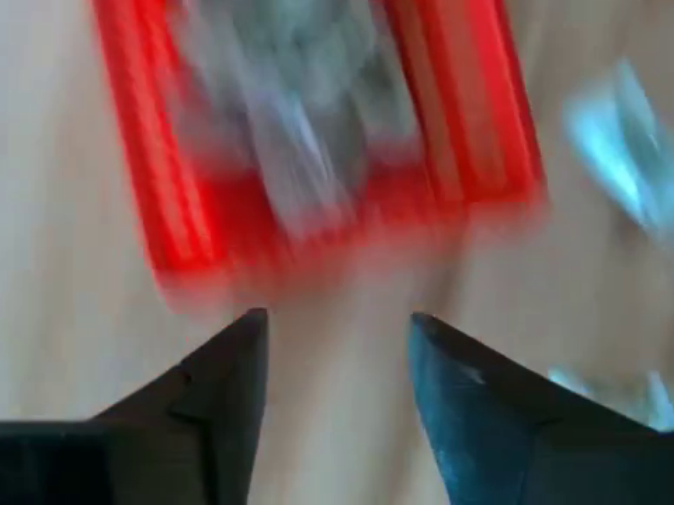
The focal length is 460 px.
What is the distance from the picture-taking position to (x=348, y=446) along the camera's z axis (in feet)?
0.586

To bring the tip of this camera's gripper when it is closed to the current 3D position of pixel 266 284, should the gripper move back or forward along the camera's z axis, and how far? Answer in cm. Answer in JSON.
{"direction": "forward", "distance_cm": 6.8}

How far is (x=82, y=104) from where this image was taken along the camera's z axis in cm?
17.2

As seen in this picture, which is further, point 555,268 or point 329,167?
point 555,268

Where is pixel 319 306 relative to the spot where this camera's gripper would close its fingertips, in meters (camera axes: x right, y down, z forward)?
(-0.009, 0.001, 0.070)

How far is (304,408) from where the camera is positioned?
177mm

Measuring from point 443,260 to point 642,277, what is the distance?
85 mm

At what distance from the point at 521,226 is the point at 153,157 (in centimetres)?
14.5

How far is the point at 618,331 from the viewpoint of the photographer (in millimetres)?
195

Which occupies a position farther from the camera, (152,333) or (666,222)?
(666,222)

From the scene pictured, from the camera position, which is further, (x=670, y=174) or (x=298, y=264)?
(x=670, y=174)

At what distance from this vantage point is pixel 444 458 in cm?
8.9

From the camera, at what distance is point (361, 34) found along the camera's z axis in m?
0.159

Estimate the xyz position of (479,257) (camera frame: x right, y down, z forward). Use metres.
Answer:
(0.057, 0.002, 0.190)

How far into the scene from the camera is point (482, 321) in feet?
0.618

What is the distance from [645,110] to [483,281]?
0.102 metres

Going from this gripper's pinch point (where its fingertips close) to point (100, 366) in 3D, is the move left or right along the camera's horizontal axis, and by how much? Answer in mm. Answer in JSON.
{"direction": "left", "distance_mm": 93}

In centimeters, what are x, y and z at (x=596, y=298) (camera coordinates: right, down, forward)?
(10.7, 1.9, 19.5)

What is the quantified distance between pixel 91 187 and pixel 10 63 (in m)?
0.059

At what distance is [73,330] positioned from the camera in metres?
0.167

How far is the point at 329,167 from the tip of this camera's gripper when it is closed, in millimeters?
82

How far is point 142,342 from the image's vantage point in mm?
171

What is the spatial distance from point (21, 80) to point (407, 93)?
0.150 metres

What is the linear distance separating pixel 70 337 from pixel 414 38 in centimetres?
16.9

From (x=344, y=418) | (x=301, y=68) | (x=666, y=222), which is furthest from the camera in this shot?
(x=666, y=222)

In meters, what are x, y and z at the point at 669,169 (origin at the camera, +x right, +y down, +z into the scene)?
(0.140, -0.035, 0.202)

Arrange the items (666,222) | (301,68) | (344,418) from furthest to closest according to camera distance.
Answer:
(666,222) → (344,418) → (301,68)
